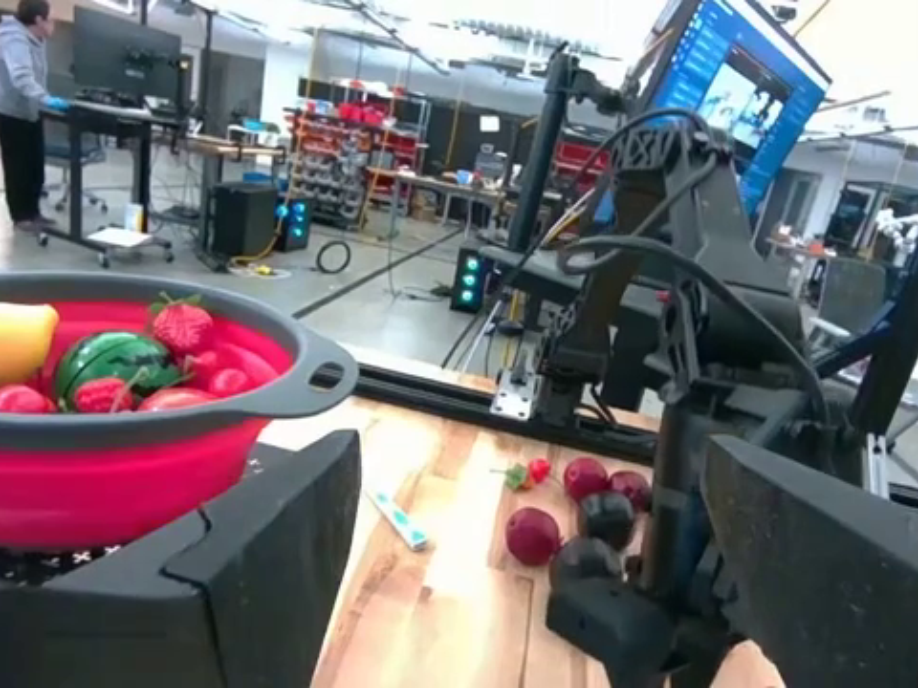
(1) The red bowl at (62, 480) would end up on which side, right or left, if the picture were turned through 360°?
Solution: left
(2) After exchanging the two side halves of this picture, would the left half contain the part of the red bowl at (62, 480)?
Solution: no
